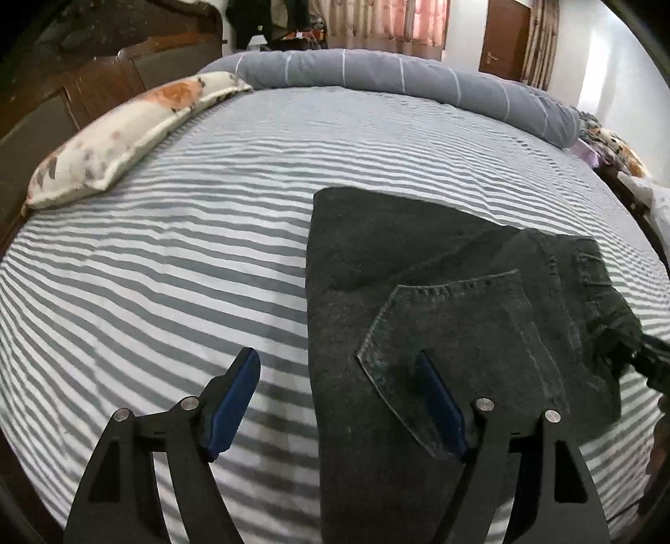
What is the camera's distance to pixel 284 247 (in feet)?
0.66

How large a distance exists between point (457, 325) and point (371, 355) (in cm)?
5.5

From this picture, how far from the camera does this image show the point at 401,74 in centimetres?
62.2

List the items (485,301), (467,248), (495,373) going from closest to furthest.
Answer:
(495,373) → (485,301) → (467,248)

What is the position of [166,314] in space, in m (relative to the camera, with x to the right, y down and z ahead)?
(-0.124, 0.023, 0.159)

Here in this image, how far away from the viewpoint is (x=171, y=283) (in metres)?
0.17

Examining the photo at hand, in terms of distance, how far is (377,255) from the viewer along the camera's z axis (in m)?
0.16

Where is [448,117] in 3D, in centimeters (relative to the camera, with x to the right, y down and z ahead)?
(28.5, -41.7, 51.0)

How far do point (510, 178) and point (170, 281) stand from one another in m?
0.47

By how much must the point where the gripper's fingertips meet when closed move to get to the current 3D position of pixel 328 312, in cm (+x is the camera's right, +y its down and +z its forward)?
(-0.4, -1.9, 0.4)

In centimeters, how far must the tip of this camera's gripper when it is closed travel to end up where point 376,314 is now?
2.8

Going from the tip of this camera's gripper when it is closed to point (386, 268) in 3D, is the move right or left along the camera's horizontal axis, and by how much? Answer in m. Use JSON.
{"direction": "right", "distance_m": 0.030}

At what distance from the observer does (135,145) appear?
0.936 feet

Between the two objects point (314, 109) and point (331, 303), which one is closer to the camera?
point (331, 303)

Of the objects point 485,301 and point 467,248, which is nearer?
point 485,301

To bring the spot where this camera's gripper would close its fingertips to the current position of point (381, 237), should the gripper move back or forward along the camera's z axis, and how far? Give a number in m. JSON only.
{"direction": "forward", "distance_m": 0.036}

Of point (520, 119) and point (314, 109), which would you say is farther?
point (520, 119)

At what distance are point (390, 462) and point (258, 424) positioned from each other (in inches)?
2.85

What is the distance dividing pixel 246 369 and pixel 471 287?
0.14m

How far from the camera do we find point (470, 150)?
37.0 cm

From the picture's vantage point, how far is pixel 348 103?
505 mm

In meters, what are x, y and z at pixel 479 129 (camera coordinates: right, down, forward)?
(0.355, -0.377, 0.483)

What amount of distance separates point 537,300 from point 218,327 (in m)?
0.23

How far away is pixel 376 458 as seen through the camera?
8.9 cm

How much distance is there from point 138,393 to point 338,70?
928 millimetres

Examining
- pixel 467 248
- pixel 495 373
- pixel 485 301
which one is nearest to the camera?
pixel 495 373

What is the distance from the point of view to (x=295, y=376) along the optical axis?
0.14 metres
